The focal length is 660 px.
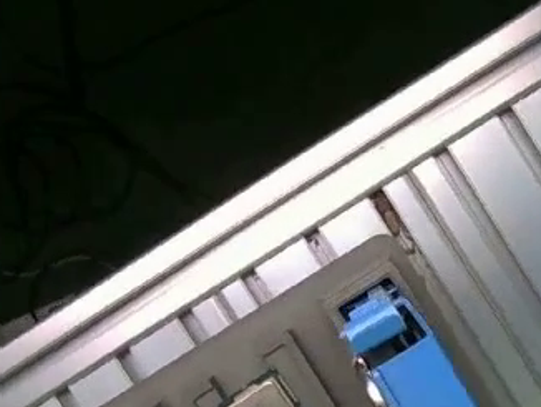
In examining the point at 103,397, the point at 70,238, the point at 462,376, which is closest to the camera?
the point at 462,376

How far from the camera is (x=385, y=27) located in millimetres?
1184

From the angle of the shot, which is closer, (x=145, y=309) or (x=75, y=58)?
(x=145, y=309)

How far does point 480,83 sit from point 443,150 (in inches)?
1.61

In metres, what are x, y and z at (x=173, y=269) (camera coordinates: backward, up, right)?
(-0.356, -0.036, -0.051)

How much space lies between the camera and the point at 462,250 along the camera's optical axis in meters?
0.34

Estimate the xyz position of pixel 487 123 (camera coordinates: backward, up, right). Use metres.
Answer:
(-0.338, 0.042, 0.113)

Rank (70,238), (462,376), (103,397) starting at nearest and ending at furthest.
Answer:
1. (462,376)
2. (103,397)
3. (70,238)

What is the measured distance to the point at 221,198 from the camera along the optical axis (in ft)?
3.94

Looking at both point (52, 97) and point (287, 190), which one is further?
point (52, 97)

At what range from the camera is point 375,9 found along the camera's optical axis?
46.77 inches

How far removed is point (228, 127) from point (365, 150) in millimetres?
876

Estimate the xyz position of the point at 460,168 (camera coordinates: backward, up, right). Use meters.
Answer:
(-0.338, 0.018, 0.099)

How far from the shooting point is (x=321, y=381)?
12.92 inches

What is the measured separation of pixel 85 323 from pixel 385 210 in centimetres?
17.1

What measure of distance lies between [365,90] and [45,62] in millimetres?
578

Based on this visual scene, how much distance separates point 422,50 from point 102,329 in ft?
3.13

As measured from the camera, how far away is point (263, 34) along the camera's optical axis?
1209 mm

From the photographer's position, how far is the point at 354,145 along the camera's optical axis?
1.135 feet

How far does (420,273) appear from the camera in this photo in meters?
0.34

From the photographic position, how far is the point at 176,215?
3.972 feet

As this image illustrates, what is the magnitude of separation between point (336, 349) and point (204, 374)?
69 millimetres
